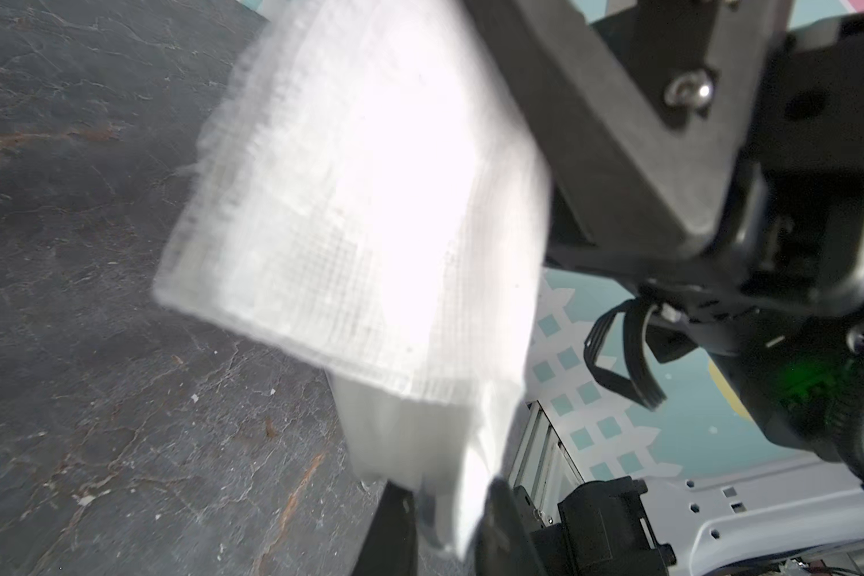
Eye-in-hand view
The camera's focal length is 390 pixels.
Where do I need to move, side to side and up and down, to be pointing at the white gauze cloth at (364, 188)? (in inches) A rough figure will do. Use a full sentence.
Centering the claw on the white gauze cloth at (364, 188) means moving it 0 in left and 3 in up.
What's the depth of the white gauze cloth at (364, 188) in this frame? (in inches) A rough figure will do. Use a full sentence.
The depth at the white gauze cloth at (364, 188) is 2 in.
